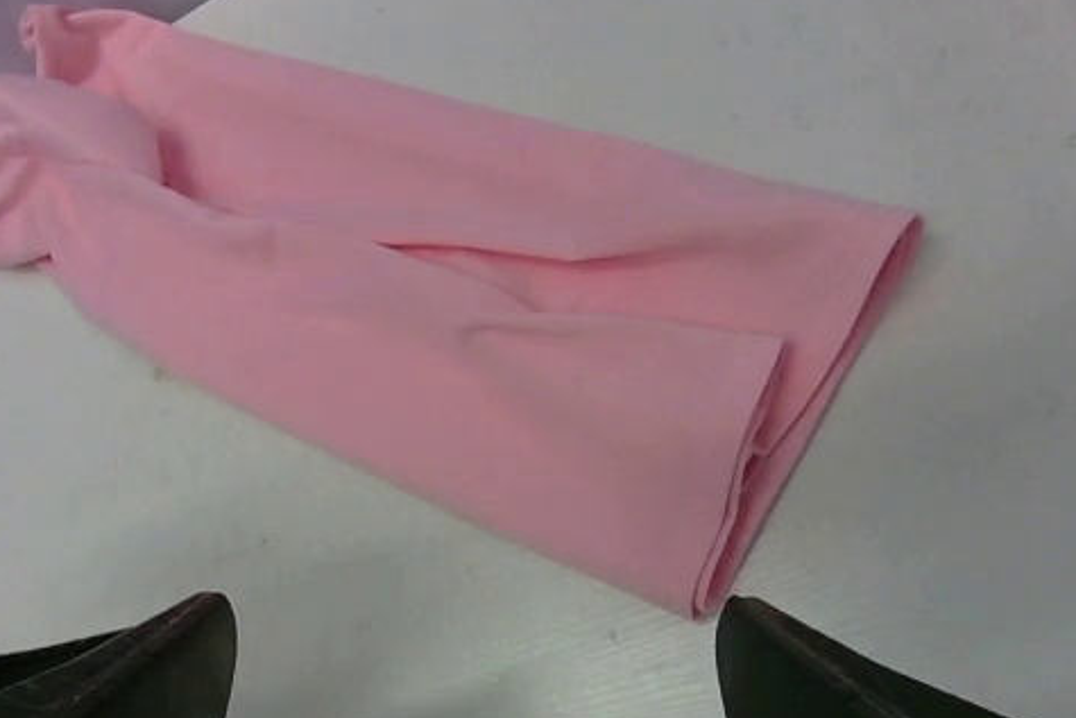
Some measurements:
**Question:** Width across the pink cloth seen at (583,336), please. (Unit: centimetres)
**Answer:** 19.1

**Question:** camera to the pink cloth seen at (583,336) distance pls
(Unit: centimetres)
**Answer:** 39.8

